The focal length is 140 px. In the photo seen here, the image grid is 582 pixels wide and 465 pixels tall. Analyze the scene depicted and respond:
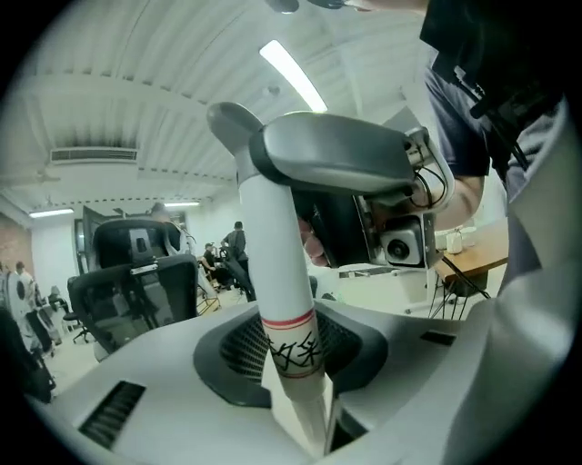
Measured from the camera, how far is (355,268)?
7.317 ft

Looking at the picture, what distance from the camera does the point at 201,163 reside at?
253.3 cm

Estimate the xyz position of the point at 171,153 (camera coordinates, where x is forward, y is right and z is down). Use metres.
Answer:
(1.842, -2.079, -1.360)

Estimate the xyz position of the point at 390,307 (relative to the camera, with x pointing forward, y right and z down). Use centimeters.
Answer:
(118.9, 114.9, 88.2)

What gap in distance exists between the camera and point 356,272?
2201mm

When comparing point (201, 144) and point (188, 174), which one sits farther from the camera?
point (188, 174)

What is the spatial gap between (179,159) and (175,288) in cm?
283.7

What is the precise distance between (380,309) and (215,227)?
4.836m

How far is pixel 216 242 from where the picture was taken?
4.401 metres

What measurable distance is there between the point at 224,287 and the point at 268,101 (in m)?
4.121

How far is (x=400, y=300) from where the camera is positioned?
1225 millimetres

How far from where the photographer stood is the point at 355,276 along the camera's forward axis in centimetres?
220.6

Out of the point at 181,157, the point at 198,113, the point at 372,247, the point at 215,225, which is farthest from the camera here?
the point at 215,225

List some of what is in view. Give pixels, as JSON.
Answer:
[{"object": "grey housing", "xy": [336, 153]}, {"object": "white handle", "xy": [273, 255]}]

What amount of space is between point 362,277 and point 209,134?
3548 mm

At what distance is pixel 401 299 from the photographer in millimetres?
1232

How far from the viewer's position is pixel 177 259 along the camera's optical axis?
45.1 cm

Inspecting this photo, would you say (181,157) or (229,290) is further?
(229,290)
